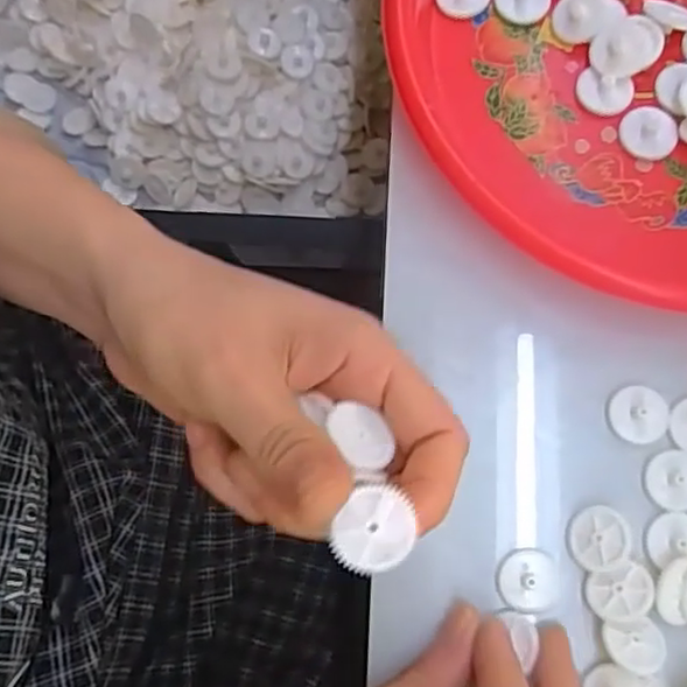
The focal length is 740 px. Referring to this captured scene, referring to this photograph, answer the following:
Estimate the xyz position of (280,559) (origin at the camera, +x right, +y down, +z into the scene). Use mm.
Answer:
(-29, 102, 349)

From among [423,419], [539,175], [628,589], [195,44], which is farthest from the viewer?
[195,44]

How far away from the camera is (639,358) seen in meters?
0.261

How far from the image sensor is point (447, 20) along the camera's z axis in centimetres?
30.3

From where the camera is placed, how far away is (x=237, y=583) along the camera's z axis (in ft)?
1.121

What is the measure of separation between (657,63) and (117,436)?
272 mm

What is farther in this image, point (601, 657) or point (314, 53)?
point (314, 53)

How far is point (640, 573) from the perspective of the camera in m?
0.239

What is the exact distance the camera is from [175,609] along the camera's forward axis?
0.354 meters

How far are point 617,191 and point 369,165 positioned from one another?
24.5 cm

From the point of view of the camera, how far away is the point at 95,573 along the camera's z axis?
0.297 m

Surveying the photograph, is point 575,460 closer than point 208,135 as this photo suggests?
Yes

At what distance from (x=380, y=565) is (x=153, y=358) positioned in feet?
0.280

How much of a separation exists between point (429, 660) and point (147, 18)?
43.4cm

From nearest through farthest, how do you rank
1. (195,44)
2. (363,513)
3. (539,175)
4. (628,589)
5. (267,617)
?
(363,513)
(628,589)
(539,175)
(267,617)
(195,44)

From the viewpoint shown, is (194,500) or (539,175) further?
(194,500)

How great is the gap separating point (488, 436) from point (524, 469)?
1.7 centimetres

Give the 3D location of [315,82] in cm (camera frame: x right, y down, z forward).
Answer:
(-1.7, -16.8, 48.6)

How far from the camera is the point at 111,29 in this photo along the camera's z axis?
0.523 meters

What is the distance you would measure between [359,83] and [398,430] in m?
0.338

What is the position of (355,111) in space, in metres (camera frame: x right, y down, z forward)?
(0.009, -0.153, 0.494)

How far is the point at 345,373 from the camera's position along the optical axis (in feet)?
0.716

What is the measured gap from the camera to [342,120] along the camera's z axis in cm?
49.2
